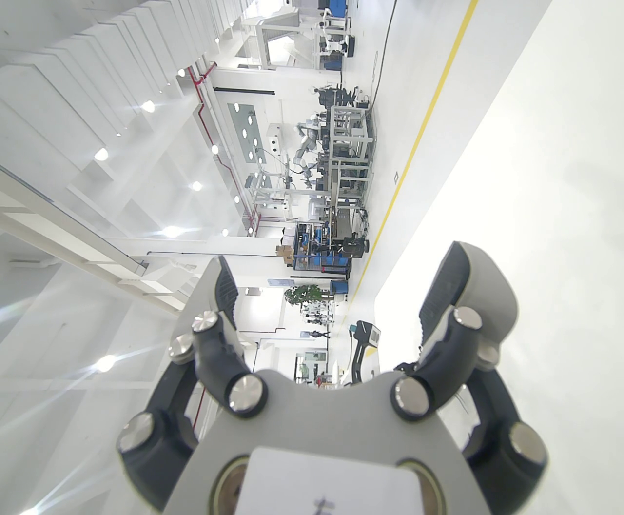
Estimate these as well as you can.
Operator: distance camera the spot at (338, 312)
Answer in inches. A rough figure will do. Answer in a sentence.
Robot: In camera coordinates, the spot at (338, 312) has a depth of 251 in.
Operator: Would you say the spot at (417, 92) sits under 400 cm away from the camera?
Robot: Yep
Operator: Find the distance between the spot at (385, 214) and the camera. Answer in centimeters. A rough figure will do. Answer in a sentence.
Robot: The spot at (385, 214) appears at a camera distance of 313 cm.
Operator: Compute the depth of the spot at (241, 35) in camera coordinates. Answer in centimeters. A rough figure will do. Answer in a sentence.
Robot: The spot at (241, 35) is at a depth of 649 cm.
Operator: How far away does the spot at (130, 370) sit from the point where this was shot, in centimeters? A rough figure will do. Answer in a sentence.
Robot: From where the picture was taken, the spot at (130, 370) is about 450 cm away.
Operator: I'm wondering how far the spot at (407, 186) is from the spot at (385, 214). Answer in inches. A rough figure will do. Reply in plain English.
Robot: Straight-line distance, the spot at (385, 214) to the spot at (407, 186): 30 in.
